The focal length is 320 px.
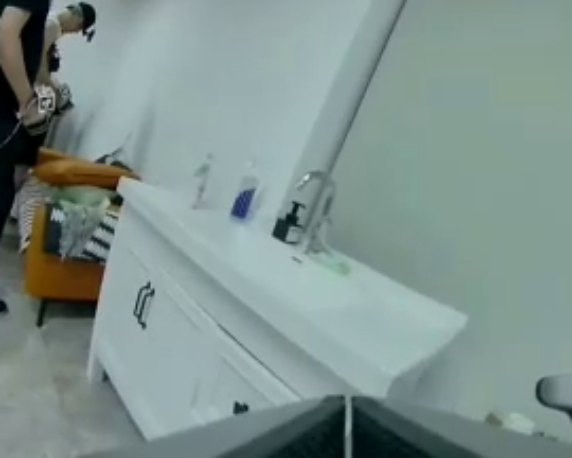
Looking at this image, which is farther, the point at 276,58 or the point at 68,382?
the point at 276,58

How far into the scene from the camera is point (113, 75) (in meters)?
3.303

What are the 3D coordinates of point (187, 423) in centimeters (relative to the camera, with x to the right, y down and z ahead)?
(-24.9, 45.5, 69.3)

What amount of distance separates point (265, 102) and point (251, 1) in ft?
2.843

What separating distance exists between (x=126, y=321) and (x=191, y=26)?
219.3cm

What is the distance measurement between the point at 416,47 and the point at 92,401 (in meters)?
1.859

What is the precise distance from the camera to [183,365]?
0.717 m

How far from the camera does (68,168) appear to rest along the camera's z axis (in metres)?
1.711

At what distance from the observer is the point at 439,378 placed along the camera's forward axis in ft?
2.939

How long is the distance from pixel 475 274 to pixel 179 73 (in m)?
2.215

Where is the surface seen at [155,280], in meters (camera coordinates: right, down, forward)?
(-0.348, 0.135, 0.838)

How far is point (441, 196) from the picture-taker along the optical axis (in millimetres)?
985

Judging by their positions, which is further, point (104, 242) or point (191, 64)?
point (191, 64)

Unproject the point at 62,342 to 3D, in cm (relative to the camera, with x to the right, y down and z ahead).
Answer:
(-101.0, 48.4, 128.1)

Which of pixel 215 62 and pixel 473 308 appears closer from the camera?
pixel 473 308

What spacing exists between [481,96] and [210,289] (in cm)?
105.2

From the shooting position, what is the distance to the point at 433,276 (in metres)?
0.965

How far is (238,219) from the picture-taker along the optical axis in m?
1.218

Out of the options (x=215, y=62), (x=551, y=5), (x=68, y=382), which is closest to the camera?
(x=551, y=5)

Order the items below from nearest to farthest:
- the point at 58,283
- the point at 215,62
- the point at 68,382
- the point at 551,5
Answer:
the point at 551,5, the point at 68,382, the point at 58,283, the point at 215,62

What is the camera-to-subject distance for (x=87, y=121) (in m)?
3.651

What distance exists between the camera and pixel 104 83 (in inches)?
137.35

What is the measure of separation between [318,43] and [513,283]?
1.210 meters
